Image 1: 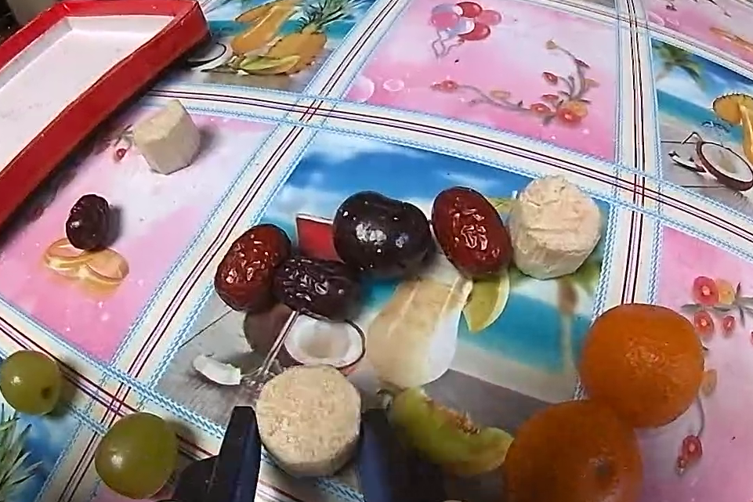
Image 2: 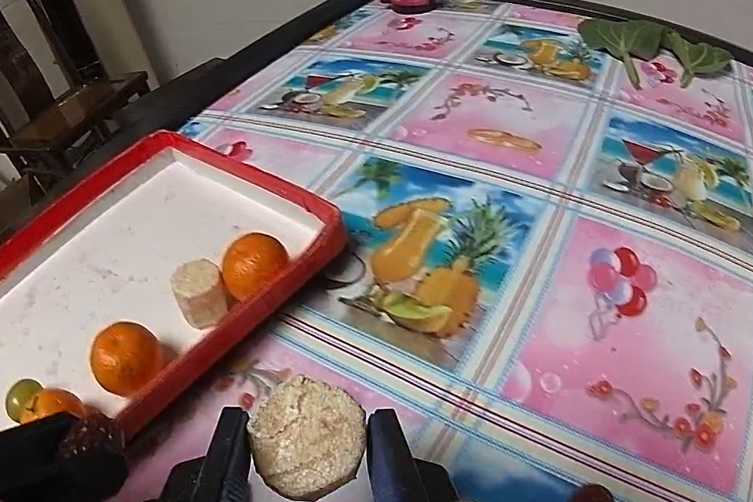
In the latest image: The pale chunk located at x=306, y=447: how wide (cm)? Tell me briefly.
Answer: The pale chunk located at x=306, y=447 is approximately 2.7 centimetres in width.
